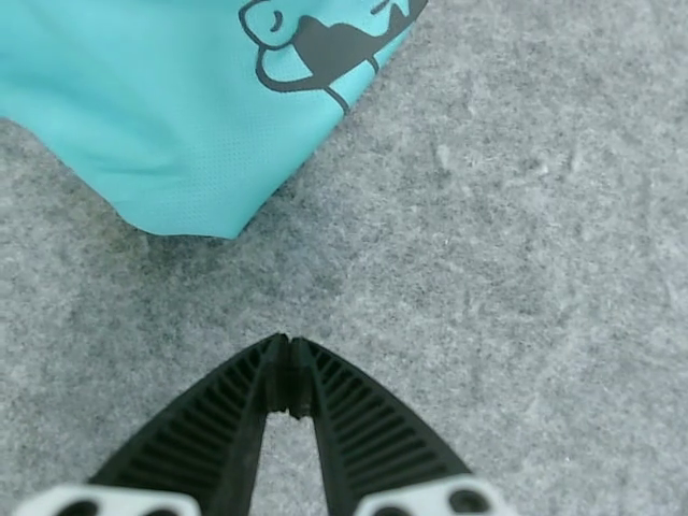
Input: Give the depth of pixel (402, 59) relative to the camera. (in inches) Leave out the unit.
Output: 8.3
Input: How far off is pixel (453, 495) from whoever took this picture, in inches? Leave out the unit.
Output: 2.9
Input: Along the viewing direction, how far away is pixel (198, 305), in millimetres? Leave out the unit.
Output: 186
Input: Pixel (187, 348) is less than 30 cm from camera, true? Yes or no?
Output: Yes
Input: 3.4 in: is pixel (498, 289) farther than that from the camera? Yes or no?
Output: Yes
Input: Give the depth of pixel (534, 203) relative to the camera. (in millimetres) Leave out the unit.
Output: 195
